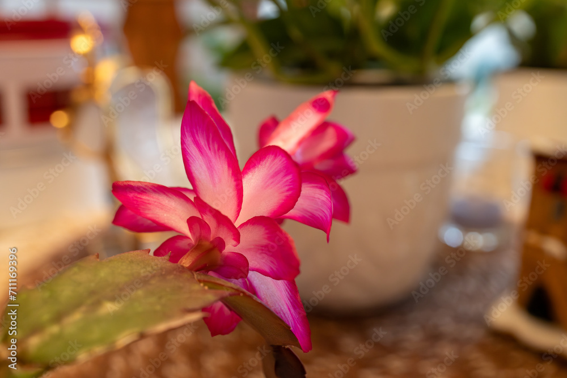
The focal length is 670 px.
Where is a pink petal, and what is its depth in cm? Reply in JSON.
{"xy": [210, 162], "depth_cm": 15.8}
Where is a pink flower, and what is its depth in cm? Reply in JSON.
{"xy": [225, 215], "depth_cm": 15.7}
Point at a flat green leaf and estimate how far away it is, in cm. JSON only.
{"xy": [253, 311], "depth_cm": 14.7}
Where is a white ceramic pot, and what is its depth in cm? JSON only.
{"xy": [372, 191], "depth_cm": 33.9}
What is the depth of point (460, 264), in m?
0.43
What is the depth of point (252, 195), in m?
0.16
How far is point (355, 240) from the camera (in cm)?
34.8
